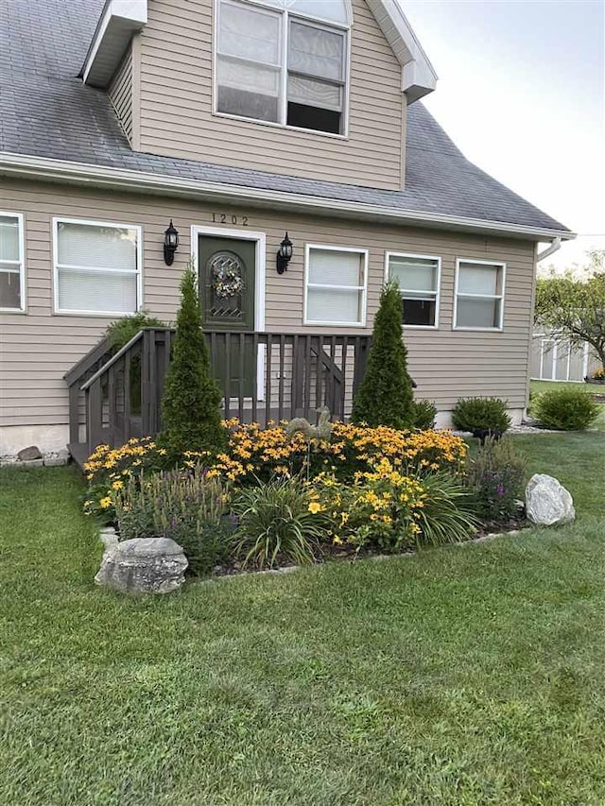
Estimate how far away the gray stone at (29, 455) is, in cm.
626.6
